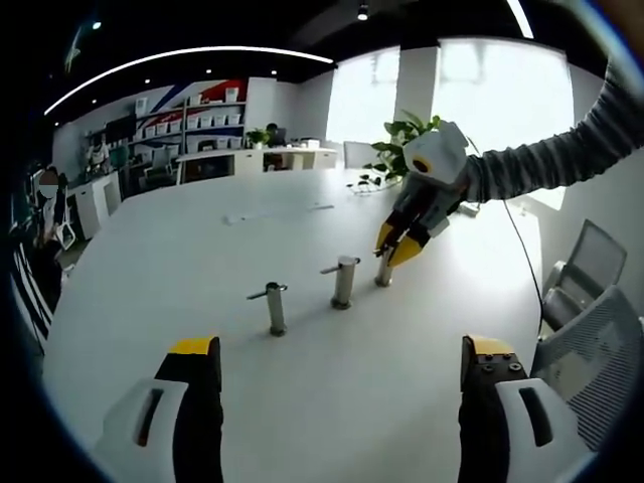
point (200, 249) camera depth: 13.2 in
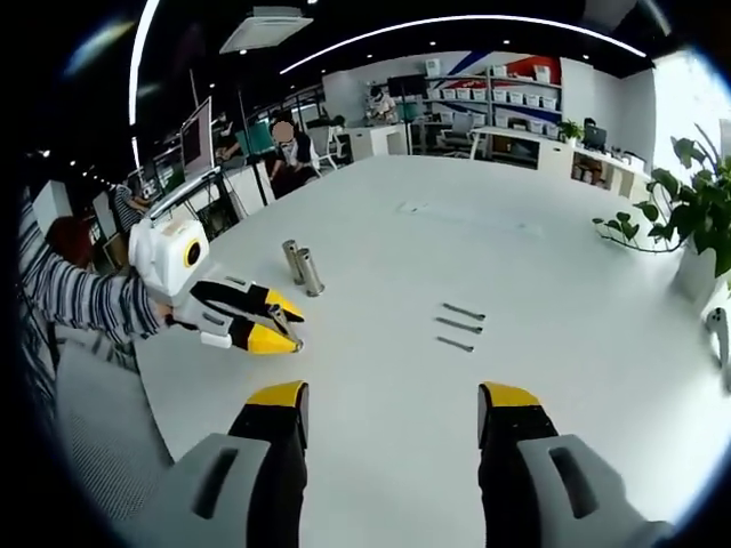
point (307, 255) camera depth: 11.3 in
